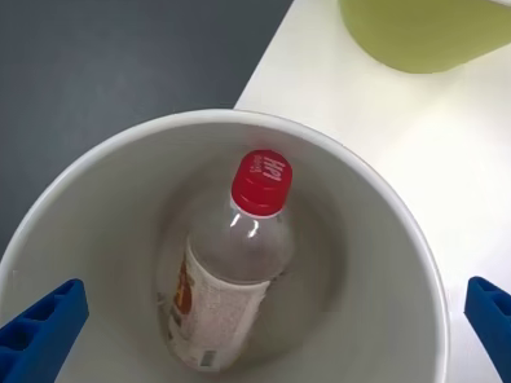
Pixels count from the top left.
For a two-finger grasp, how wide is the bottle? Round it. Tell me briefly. The width of the bottle is 0.06m.
